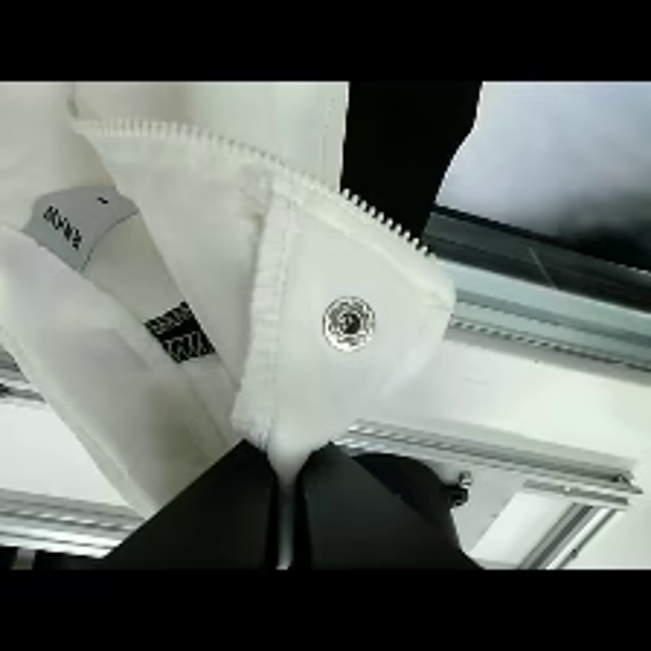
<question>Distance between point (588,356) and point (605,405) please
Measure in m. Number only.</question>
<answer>0.039</answer>
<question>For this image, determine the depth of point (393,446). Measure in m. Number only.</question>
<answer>0.477</answer>
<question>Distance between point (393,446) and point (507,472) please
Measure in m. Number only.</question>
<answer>0.093</answer>
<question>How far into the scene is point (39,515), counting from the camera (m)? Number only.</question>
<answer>0.517</answer>
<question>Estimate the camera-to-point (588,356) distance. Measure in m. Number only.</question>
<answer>0.459</answer>
